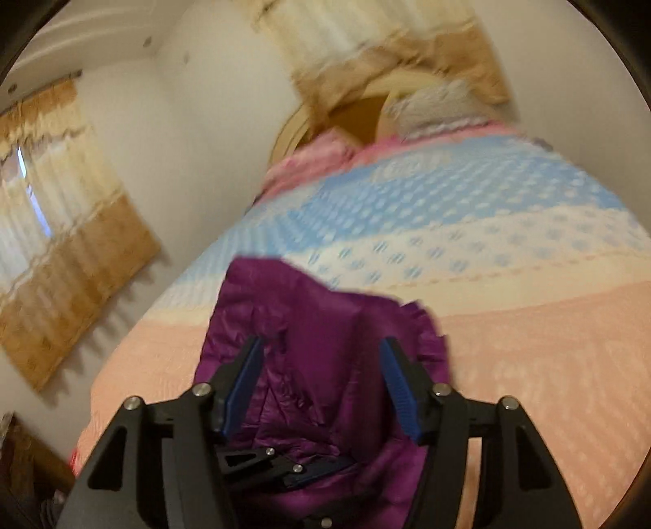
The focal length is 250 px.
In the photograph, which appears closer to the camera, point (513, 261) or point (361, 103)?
point (513, 261)

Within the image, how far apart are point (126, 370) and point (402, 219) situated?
0.867 m

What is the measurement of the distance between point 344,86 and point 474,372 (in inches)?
68.35

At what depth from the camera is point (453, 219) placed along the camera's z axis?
41.6 cm

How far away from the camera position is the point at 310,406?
0.186 meters

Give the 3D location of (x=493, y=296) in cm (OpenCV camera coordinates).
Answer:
(21.4, 2.4, 24.6)

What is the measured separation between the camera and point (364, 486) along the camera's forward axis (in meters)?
0.137

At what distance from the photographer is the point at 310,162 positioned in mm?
1346

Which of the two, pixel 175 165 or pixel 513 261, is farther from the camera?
pixel 175 165

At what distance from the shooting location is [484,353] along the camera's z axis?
20.1 cm

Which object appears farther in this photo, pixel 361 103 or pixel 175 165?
pixel 175 165

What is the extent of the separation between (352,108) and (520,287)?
164.2 cm

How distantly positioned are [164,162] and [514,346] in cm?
233.9

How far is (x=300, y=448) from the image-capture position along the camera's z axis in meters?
0.178

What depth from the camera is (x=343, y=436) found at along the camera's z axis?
0.168m

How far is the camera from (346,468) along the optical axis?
0.506 feet

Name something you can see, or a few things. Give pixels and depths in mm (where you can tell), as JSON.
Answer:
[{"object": "jacket", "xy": [326, 346]}, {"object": "pillow", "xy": [440, 102], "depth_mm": 1045}]

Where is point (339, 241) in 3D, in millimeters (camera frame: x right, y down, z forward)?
(50, -78, 553)
